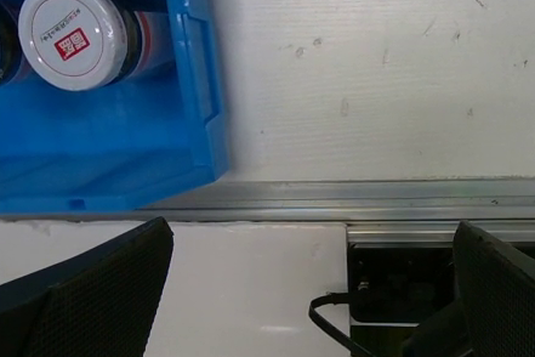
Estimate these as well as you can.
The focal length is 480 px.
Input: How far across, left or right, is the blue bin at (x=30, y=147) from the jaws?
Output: left 25.2 centimeters
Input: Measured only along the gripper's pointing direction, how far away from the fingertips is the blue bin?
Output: 19.1 centimeters
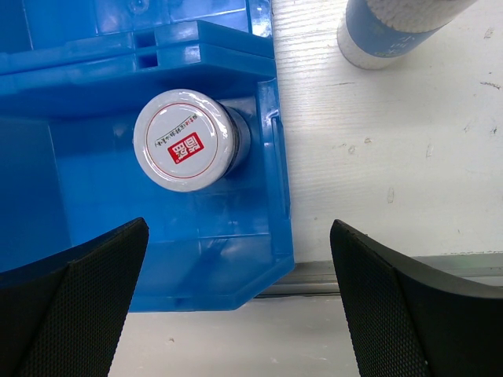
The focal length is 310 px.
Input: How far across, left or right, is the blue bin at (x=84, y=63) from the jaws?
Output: left 8.7 centimeters
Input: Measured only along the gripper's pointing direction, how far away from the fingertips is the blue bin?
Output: 8.0 centimeters
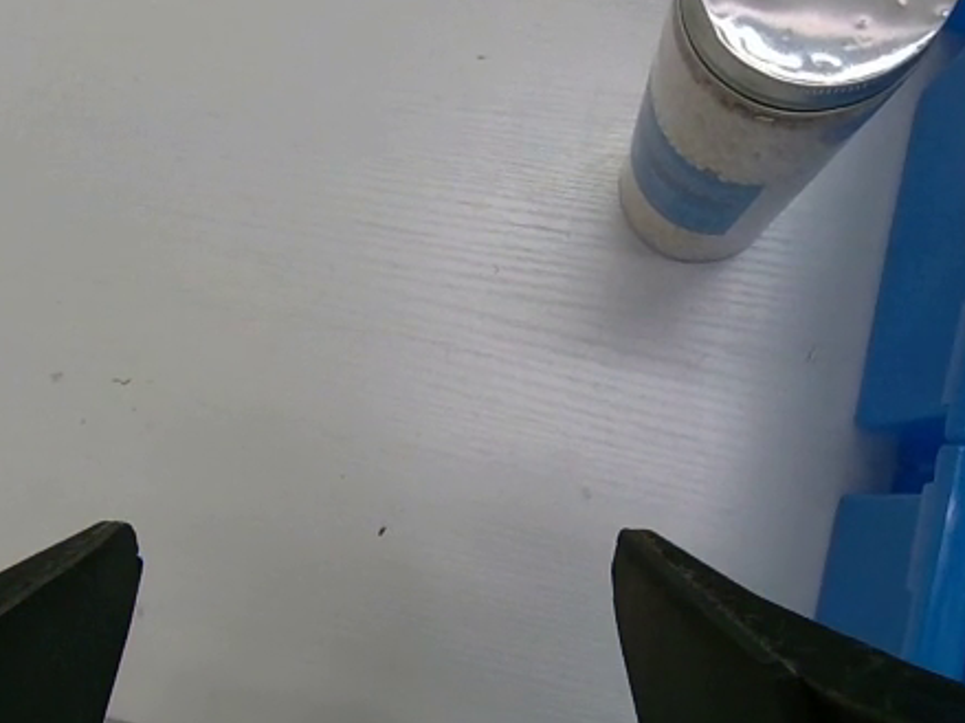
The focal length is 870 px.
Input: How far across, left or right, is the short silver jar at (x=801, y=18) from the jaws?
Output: right 9.0 centimeters
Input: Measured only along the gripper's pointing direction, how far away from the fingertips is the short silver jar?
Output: 10.5 centimeters
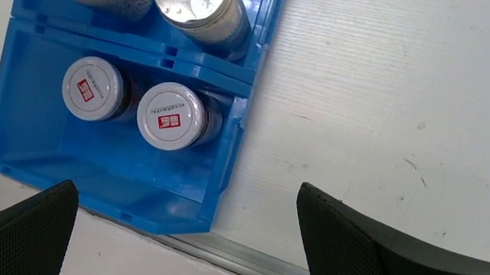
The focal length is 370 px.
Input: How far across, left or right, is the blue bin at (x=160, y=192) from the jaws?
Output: left 4.2 centimeters
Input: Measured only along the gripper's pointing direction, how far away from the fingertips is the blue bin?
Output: 14.6 centimeters
